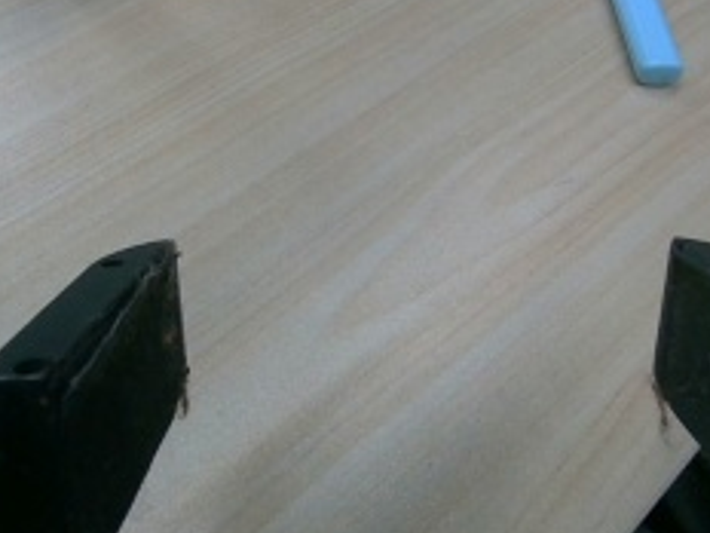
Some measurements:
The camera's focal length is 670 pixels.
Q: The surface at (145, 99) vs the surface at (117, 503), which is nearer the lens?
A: The surface at (117, 503).
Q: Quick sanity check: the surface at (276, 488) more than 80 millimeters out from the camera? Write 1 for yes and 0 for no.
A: 1
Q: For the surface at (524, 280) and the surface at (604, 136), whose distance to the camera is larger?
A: The surface at (604, 136).
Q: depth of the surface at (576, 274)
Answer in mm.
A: 149 millimeters.
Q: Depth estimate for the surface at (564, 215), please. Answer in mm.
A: 158 millimeters.
